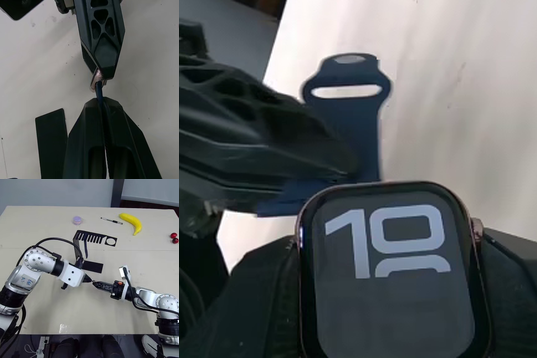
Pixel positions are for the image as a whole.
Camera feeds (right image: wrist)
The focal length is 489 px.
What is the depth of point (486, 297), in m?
0.092
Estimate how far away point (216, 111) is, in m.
0.104
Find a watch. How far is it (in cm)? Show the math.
Position in the image: (392, 281)
Edge pixels: (300, 293), (481, 280)
Span in the image = √((481 - 300)² + (293 - 280)²) = 181 px
Physical span ≈ 3.3 cm
Depth = focal length · physical span / span in the image = 489 · 3.3 / 181 = 8.9 cm
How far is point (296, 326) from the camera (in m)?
0.087
